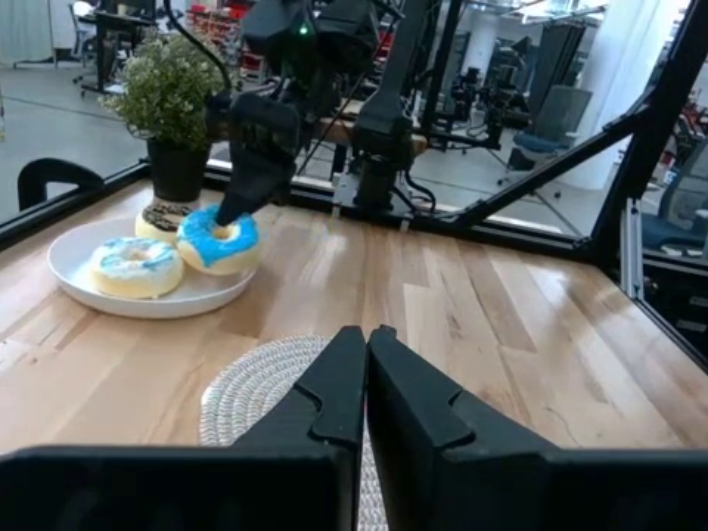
Q: the depth at the point at (300, 47)?
A: 0.465m
Q: I want the depth gap: how far behind the point at (388, 452) is the point at (587, 297)?
A: 0.558m
Q: Is it the point at (286, 410) or the point at (86, 58) that's farther from the camera?
A: the point at (86, 58)
Q: Q: distance between the point at (587, 297) and the point at (701, 174)?
A: 2.664m
